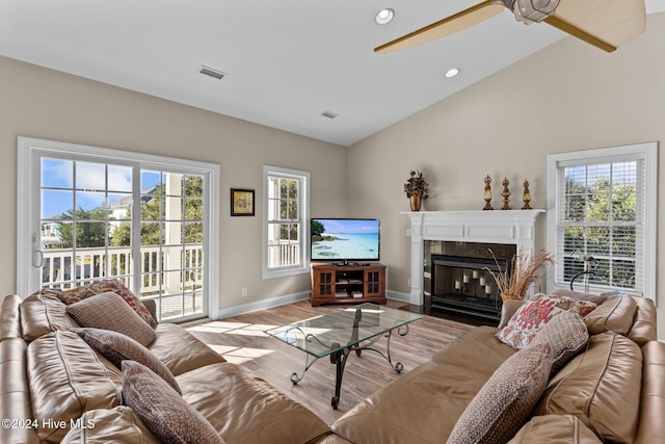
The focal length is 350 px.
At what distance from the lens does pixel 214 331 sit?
3.99 metres

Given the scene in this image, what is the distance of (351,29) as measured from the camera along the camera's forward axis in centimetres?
316

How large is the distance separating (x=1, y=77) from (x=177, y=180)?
66.7 inches

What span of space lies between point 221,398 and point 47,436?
0.87 m

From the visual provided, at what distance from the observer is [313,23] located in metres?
3.01

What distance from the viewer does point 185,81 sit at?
141 inches

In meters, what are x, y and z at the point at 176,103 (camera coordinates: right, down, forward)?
(-1.80, -1.37, 3.99)

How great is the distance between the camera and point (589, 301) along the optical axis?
91.2 inches

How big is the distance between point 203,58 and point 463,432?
11.4 feet

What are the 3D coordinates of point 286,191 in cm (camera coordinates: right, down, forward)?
(-72, -47, 538)

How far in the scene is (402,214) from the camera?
548 centimetres

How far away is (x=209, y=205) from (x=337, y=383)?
9.28 ft

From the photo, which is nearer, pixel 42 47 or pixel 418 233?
pixel 42 47

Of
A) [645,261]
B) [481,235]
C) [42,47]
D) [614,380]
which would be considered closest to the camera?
[614,380]

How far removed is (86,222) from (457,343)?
3.60 m

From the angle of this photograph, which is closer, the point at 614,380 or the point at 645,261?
the point at 614,380

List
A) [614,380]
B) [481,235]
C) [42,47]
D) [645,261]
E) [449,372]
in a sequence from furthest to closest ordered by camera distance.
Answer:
[481,235], [645,261], [42,47], [449,372], [614,380]

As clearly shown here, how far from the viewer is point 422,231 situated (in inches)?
201

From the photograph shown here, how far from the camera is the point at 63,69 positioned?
3.17 meters

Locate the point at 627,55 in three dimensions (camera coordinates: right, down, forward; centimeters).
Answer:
(310, -175, 364)

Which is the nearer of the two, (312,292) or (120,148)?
(120,148)

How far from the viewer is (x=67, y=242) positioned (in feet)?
11.0

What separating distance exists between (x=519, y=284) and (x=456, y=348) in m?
1.98
